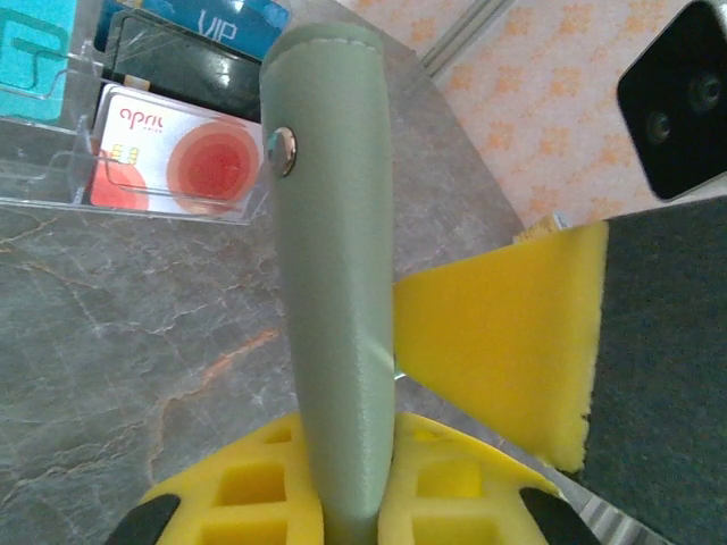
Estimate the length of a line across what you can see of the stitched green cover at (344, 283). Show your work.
Real size ≈ 1.5 cm
Edges: (283, 289), (392, 280)
Size in pixels = sqrt((392 - 283)^2 + (289 - 280)^2) = 109 px
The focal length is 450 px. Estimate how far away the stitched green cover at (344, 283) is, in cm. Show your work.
Depth = focal length * real size / size in pixels = 450 * 1.5 / 109 = 6.2 cm
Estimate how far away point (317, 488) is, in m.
0.061
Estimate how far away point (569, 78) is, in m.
0.691
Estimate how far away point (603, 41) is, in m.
0.659
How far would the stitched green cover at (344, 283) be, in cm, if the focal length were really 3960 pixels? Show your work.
Depth = focal length * real size / size in pixels = 3960 * 1.5 / 109 = 54.5 cm
